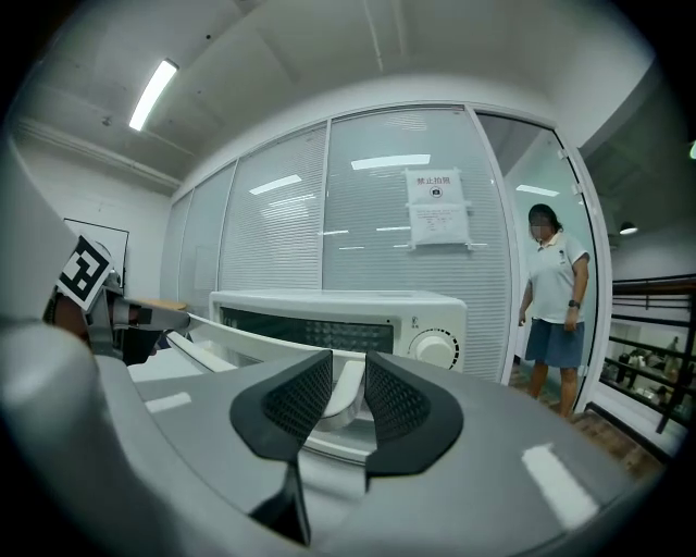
I need to know which of the control knob seen at x=435, y=349 and the surface at x=382, y=319 is farther from the camera.
surface at x=382, y=319
I need to know which of the surface at x=474, y=341 and the surface at x=251, y=255 is farther from the camera.
surface at x=251, y=255
I need to know which of the surface at x=226, y=252 and the surface at x=288, y=224 is farther from the camera.
surface at x=226, y=252
depth from camera for the surface at x=211, y=246
(Unit: millimeters) Number only.
1333
